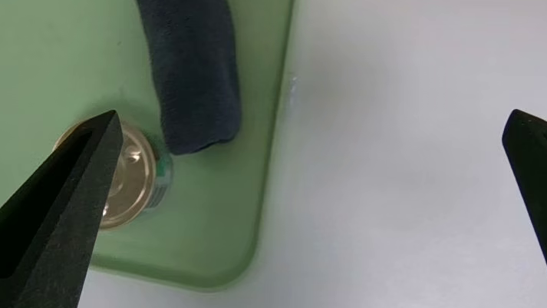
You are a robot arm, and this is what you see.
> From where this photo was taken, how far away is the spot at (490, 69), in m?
~0.30 metres.
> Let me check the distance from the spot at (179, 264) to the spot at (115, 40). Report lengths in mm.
~152 millimetres.
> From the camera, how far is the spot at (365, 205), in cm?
~30 centimetres.
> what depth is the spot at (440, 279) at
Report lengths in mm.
~293 millimetres.
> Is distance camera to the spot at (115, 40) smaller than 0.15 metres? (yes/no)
No.
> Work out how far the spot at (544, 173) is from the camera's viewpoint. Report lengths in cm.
~10 centimetres.
